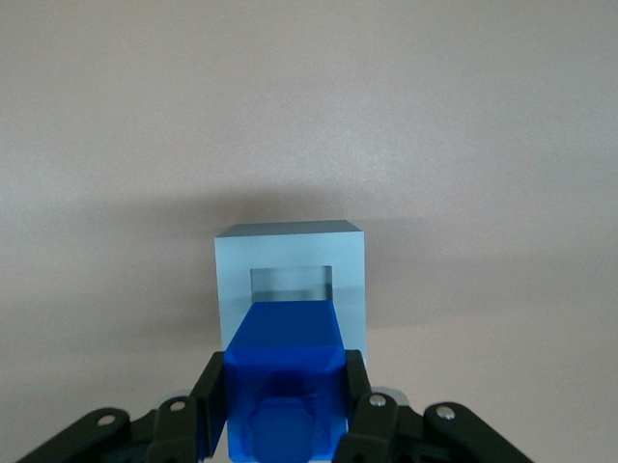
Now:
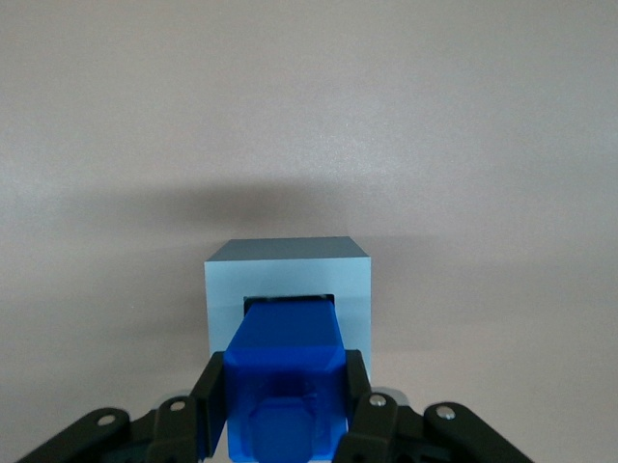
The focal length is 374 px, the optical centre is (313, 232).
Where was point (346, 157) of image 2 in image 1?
[341, 146]
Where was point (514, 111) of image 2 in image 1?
[495, 101]
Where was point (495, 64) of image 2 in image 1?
[477, 57]
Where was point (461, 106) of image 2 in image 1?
[446, 97]
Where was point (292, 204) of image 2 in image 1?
[292, 190]
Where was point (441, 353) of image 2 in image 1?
[434, 327]
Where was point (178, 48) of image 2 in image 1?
[184, 49]
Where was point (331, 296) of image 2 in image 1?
[329, 269]
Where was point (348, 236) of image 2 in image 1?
[344, 219]
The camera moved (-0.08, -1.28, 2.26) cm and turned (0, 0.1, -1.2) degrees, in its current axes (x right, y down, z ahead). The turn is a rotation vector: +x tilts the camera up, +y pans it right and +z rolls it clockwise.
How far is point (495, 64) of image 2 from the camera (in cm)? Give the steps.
In image 1: (477, 57)
Lens distortion: small
Corrected for the turn = (477, 57) rotated by (0, -0.1, 1.2) degrees = (480, 61)
Parallax in x = 480 - 495 = -15 px
Pixels from centre = 480 - 313 = 167 px
Depth = (focal length * move right - pixels from centre * move ahead) / parallax = (374 * (-0.08) - 167 * 2.26) / (-15) = (-29.92 - 377.42) / (-15) = -407.34 / (-15) = 27.2 cm
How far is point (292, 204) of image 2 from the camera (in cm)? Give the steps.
In image 1: (292, 190)
Lens distortion: small
Corrected for the turn = (292, 190) rotated by (0, -0.1, 1.2) degrees = (292, 190)
Parallax in y = 190 - 204 = -14 px
Pixels from centre = 190 - 232 = -42 px
Depth = (focal length * move down - pixels from centre * move ahead) / parallax = (374 * (-1.28) - (-42) * 2.26) / (-14) = (-478.72 - (-94.92)) / (-14) = -383.8 / (-14) = 27.4 cm
